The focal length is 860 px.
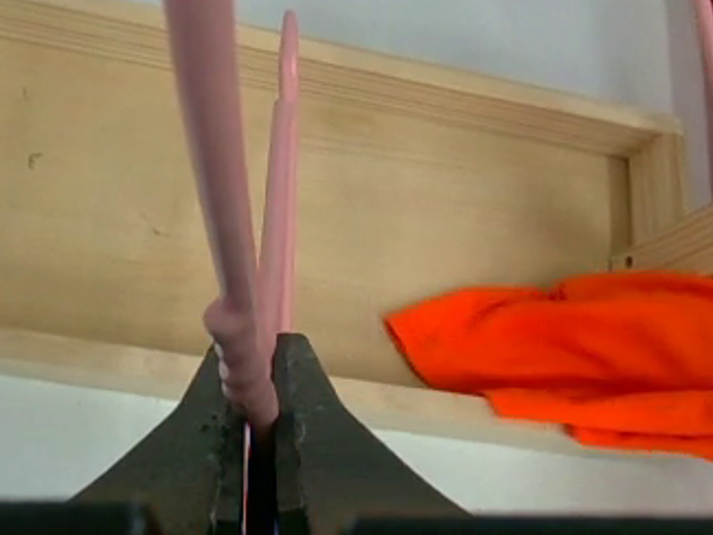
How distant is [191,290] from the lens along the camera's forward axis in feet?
1.75

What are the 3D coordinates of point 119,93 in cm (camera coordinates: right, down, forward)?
(-16.0, -11.7, 56.2)

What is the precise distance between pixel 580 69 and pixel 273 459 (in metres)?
0.65

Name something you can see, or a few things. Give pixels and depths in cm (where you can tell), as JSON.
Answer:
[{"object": "orange shorts", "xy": [661, 369], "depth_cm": 53.7}, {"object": "pink hanger", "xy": [196, 51]}]

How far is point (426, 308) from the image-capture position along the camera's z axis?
1.850 ft

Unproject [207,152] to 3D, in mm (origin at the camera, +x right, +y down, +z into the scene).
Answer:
(-13, -10, 76)

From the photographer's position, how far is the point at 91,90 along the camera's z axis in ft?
1.82

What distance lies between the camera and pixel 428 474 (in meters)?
0.55

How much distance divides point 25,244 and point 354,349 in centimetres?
21.6

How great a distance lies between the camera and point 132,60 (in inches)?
22.37

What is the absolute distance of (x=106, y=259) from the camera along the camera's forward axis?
0.52 m

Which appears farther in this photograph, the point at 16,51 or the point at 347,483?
the point at 16,51

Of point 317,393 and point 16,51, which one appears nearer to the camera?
point 317,393

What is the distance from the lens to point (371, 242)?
581 mm

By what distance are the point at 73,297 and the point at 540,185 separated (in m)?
0.34

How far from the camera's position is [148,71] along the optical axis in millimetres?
573

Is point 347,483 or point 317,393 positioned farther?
point 317,393

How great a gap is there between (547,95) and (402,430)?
0.25 m
